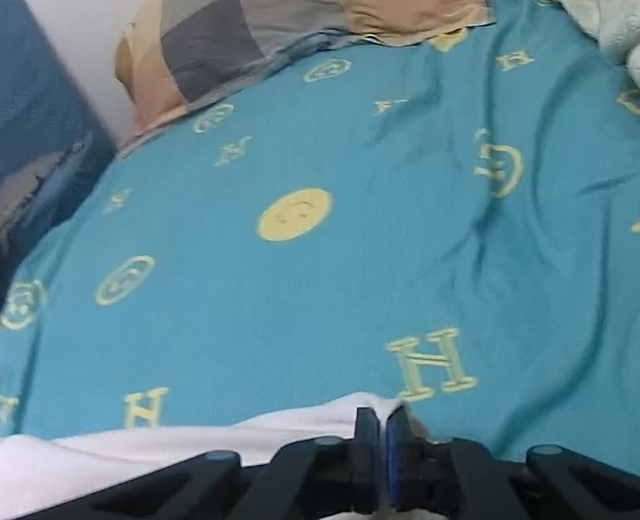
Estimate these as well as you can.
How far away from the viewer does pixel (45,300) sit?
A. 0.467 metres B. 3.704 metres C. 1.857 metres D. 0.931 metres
A. 0.467 metres
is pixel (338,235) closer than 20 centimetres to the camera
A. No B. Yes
A. No
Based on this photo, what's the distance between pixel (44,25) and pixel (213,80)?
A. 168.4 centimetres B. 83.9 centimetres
B. 83.9 centimetres
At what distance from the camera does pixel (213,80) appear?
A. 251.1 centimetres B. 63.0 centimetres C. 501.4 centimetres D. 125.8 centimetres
B. 63.0 centimetres
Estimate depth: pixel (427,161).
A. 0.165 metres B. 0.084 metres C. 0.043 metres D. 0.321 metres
D. 0.321 metres
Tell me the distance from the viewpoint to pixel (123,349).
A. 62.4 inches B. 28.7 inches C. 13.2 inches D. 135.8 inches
C. 13.2 inches
